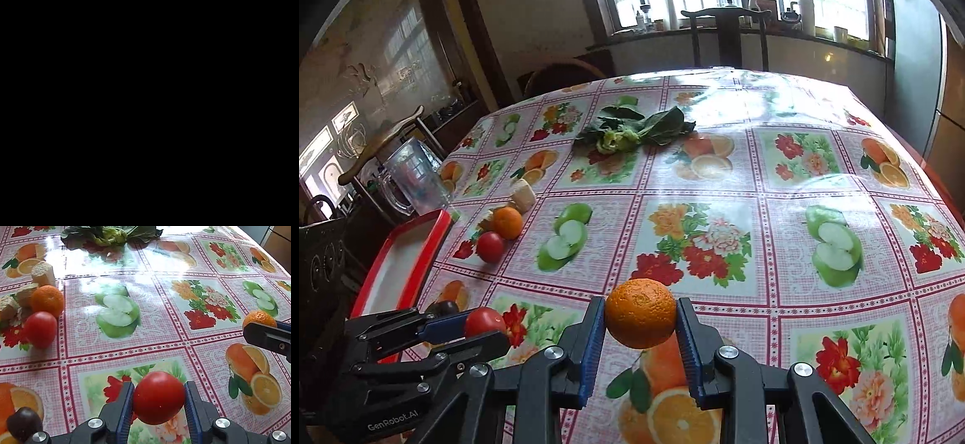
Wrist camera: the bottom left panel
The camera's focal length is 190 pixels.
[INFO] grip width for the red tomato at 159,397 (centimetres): 3.0
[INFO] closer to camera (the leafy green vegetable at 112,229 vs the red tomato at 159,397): red tomato
